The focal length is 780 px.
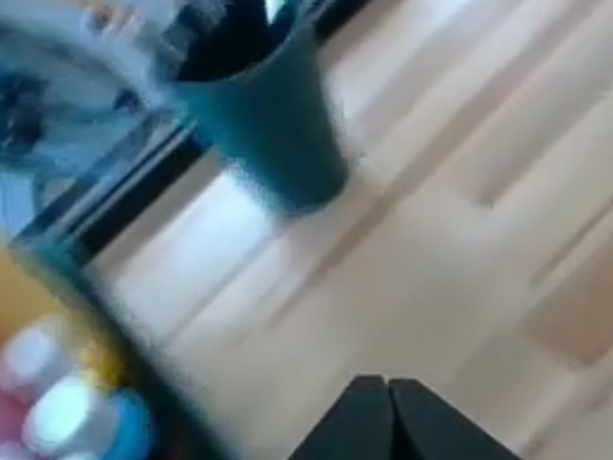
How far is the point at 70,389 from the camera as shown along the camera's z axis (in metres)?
0.276

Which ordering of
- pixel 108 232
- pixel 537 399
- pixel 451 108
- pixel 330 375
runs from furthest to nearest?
1. pixel 108 232
2. pixel 451 108
3. pixel 330 375
4. pixel 537 399

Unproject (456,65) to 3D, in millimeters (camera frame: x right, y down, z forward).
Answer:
(87, -94, 455)

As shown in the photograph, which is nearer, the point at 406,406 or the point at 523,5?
the point at 406,406

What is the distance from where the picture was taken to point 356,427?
0.084 metres

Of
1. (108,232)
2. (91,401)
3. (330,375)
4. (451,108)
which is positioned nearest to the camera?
(91,401)

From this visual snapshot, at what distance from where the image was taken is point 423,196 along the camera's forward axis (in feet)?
1.328

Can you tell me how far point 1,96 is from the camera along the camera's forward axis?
2045mm

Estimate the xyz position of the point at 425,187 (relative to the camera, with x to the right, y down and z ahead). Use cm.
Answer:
(6.2, -2.2, 40.8)

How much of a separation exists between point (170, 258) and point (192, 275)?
22 millimetres

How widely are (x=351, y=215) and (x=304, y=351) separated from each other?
82 mm

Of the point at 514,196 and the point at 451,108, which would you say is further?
the point at 451,108

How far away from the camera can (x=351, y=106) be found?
0.467 m

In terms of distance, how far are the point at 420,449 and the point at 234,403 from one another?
0.989 ft

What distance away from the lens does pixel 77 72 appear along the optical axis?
1.987m

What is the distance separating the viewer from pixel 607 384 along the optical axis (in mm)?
309

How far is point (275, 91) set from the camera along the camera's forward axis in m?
0.356

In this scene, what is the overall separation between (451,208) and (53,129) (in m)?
1.609

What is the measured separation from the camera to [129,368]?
14.05 inches

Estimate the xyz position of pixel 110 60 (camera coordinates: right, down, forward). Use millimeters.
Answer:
(-498, -428, 2007)

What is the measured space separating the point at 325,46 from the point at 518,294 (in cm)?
23.3

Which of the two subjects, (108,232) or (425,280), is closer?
(425,280)

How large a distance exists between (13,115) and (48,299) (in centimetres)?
177.8
